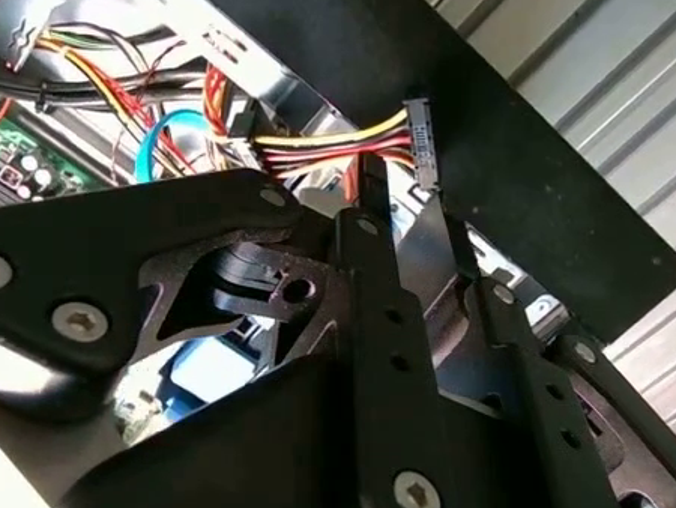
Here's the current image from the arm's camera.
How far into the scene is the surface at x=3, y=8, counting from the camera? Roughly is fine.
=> Approx. 0.25 m
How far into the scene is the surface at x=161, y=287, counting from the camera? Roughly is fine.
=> Approx. 0.09 m
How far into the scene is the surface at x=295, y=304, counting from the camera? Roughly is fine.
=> Approx. 0.11 m
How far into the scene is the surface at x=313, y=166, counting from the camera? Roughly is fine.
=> Approx. 0.16 m
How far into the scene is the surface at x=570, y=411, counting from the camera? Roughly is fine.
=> Approx. 0.09 m
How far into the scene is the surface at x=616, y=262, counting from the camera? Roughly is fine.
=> Approx. 0.18 m
